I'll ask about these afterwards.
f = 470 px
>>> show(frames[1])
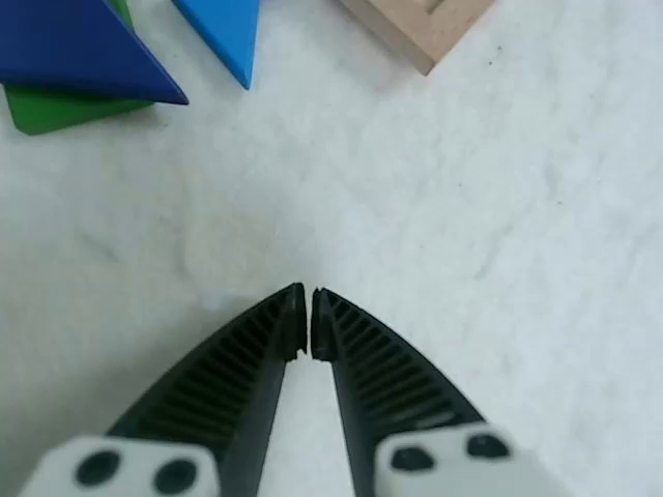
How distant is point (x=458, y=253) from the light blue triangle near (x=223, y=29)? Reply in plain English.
The distance separating the light blue triangle near (x=223, y=29) and point (x=458, y=253) is roughly 9.7 centimeters.
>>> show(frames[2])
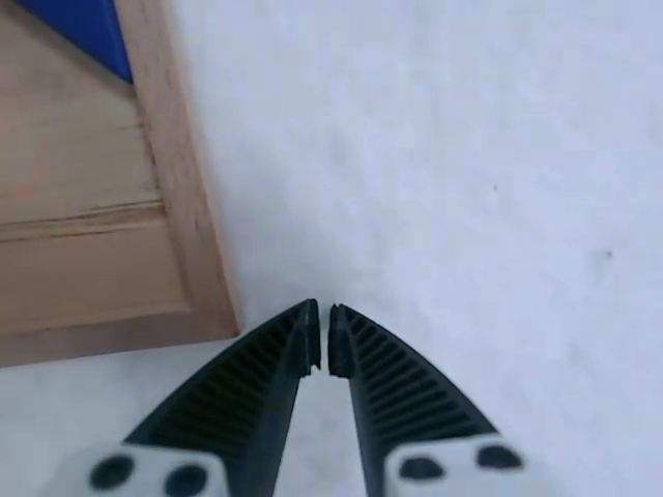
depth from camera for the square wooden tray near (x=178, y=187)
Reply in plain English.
From the lens, the square wooden tray near (x=178, y=187) is about 11.0 centimeters away.
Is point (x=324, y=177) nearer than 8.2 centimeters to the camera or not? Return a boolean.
False
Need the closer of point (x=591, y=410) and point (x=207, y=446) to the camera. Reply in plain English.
Of point (x=591, y=410) and point (x=207, y=446), the lower depth value goes to point (x=207, y=446).
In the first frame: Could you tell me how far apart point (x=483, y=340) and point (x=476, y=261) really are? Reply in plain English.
distance from point (x=483, y=340) to point (x=476, y=261) is roughly 2.5 centimeters
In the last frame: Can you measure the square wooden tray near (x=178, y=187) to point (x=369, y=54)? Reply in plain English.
A straight line from the square wooden tray near (x=178, y=187) to point (x=369, y=54) would be 5.3 centimeters long.
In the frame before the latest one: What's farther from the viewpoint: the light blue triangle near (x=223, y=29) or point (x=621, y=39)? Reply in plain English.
From the camera's viewpoint, the farther of the light blue triangle near (x=223, y=29) and point (x=621, y=39) is point (x=621, y=39).
